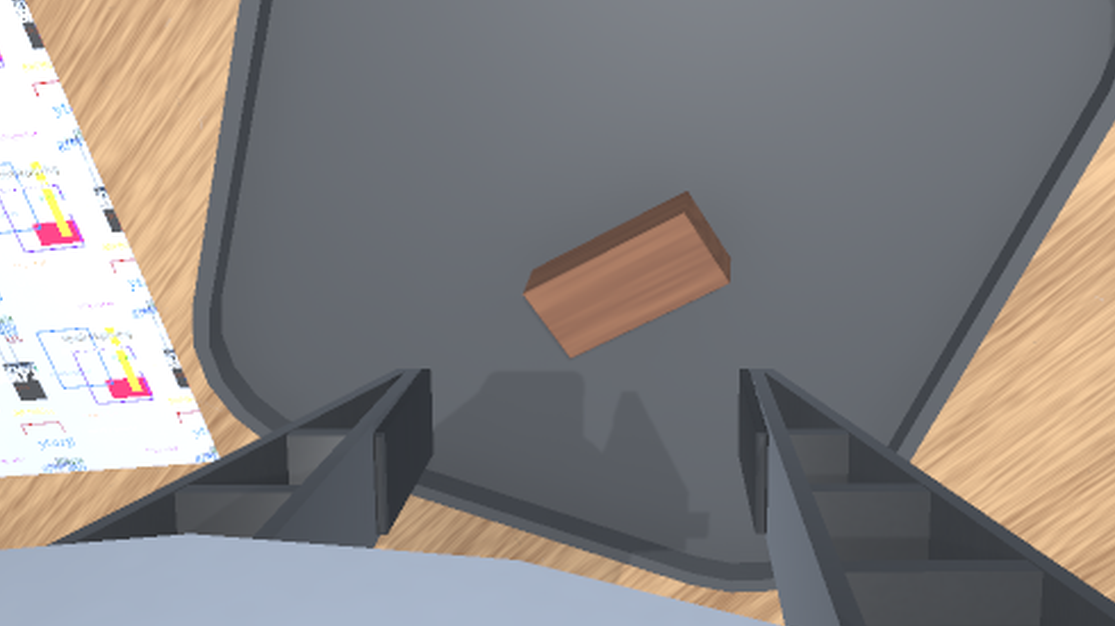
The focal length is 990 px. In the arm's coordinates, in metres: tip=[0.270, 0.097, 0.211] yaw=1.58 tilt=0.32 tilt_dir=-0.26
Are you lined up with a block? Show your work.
Block: pixel (629, 276)
Going straight down, the gripper lands at: (678, 34)
Offset right in the picture ≈ -0.014 m
Offset up in the picture ≈ -0.081 m
Picture right, in the arm's axes = (cos(yaw), sin(yaw)) = (cos(1.58), sin(1.58)) = (-0.009, 1.000)
Picture up, in the arm's axes = (-sin(yaw), cos(yaw)) = (-1.000, -0.009)
Move = offset right × picture right + offset up × picture up = -0.014 × (-0.009, 1.000) + (-0.081) × (-1.000, -0.009) = (0.081, -0.013) m
New position = tip + move = (0.270, 0.097) + (0.081, -0.013) = (0.351, 0.084) m
Distance to move = √(0.081² + (-0.013)²) = 0.082 m
Lined up (within 0.02 m)? 0.082 ≥ 0.02, so no
